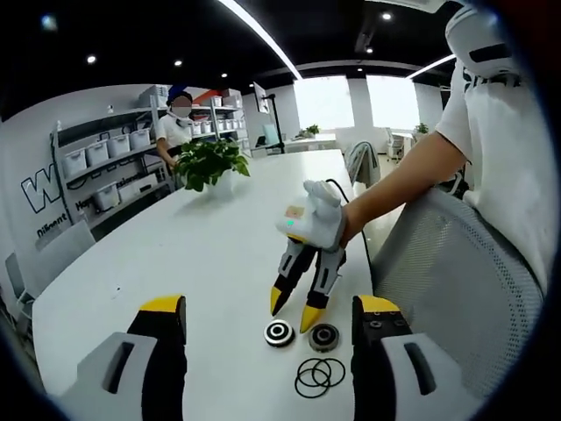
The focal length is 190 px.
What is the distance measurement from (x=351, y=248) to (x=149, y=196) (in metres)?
2.749

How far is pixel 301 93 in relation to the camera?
471.1 cm

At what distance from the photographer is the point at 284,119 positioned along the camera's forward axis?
5.143 m

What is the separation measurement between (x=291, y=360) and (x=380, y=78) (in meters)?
6.421

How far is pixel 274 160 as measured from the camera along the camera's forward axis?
5.226 feet

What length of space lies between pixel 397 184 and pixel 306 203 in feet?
0.545

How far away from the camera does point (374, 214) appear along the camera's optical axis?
0.273 metres

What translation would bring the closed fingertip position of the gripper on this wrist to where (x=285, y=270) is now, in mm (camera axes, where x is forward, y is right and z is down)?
(157, 9, 28)

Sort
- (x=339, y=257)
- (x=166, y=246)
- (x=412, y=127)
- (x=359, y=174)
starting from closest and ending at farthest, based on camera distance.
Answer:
1. (x=339, y=257)
2. (x=166, y=246)
3. (x=359, y=174)
4. (x=412, y=127)

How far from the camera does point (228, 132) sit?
3.752m

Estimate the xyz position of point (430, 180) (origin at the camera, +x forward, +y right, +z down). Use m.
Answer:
(0.218, 0.245, -0.053)

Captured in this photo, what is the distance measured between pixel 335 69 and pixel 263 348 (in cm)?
609.2

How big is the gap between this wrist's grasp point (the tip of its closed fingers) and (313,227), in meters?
0.105

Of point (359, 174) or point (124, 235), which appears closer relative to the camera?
point (124, 235)

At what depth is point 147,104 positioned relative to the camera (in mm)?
1876

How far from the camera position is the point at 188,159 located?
75.3cm

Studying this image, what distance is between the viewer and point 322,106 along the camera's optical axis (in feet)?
15.512

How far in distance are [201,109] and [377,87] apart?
16.179 ft

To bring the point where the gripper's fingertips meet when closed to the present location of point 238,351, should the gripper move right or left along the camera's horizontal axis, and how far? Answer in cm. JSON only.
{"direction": "left", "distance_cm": 6.0}

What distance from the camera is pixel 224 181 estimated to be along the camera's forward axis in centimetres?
83.9

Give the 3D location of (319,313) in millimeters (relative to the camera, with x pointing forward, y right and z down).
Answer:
(221, 57, 135)

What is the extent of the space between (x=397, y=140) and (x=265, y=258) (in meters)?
5.225

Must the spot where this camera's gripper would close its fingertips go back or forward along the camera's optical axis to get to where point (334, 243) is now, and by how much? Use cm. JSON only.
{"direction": "forward", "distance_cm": 10.3}

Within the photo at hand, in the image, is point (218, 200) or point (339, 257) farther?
point (218, 200)

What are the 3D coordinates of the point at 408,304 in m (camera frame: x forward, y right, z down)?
(0.196, 0.192, 0.133)

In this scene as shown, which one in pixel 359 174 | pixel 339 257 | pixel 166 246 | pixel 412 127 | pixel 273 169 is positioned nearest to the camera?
pixel 339 257

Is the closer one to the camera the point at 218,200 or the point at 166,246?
the point at 166,246
